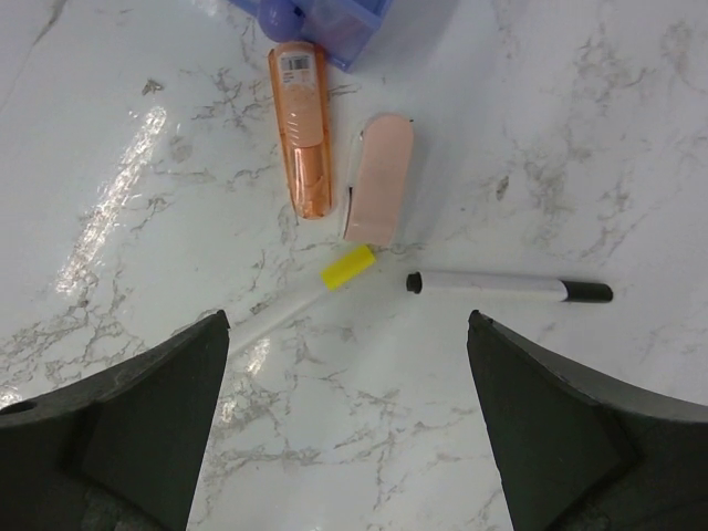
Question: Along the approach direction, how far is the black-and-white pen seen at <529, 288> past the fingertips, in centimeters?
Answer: approximately 6.9 centimeters

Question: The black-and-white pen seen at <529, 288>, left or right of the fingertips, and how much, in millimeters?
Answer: 104 millimeters right

